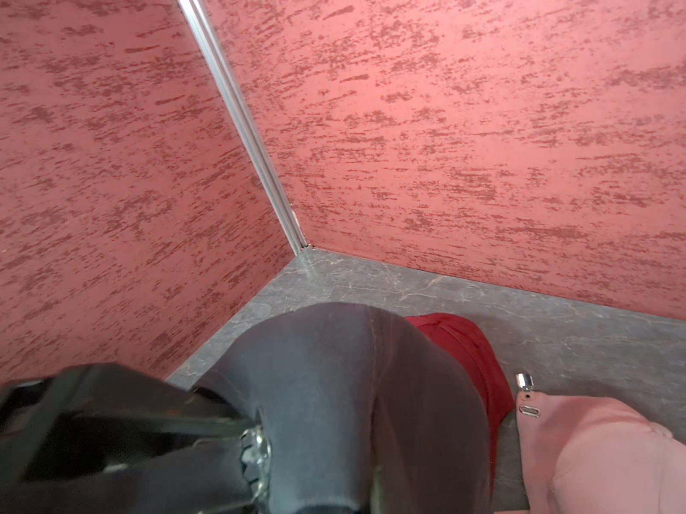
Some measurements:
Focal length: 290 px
Query: How much distance separates the camera from the spot at (x=329, y=79) in m? No need to be exact.
Result: 0.52 m.
Query: Distance from camera to the pink fabric cap at (x=618, y=450): does it exceed 0.52 m?
Result: No.
Query: What's the difference between how far the spot at (x=211, y=98) is and how far the spot at (x=534, y=460) is from the camera in m? No need to be exact.
Result: 0.37 m.
Query: I'm checking: the red fabric cap at (x=460, y=347) further than 0.2 m from the camera?
Result: Yes.
Query: quick q: the spot at (x=280, y=279) farther from cam than the spot at (x=651, y=282)?
Result: Yes.
